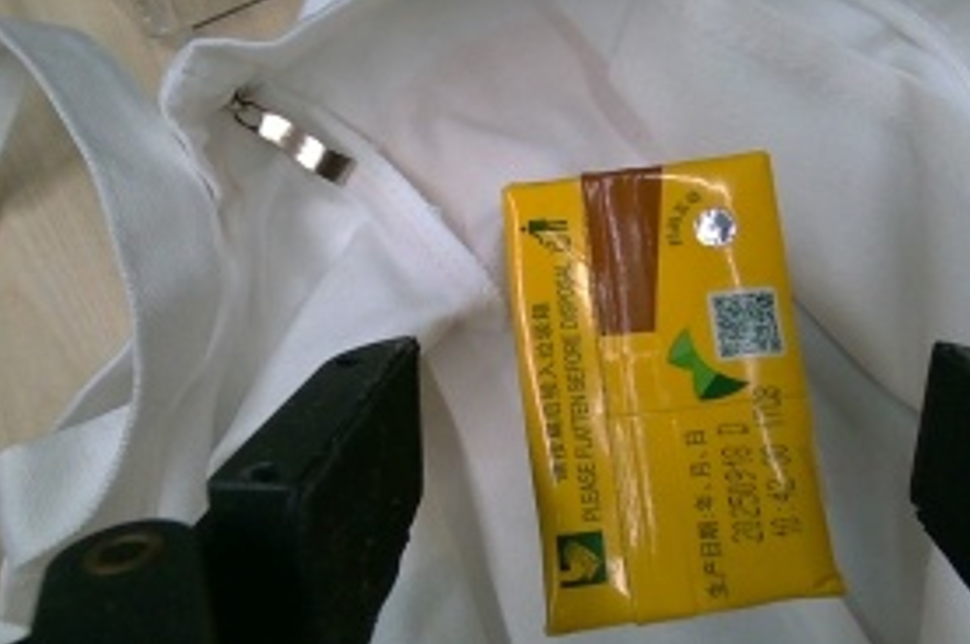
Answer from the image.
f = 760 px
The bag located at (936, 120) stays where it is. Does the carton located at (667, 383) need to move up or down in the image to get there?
up
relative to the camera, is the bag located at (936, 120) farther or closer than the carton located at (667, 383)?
farther
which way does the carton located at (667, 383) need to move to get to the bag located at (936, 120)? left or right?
right
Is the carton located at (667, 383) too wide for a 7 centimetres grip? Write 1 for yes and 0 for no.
0
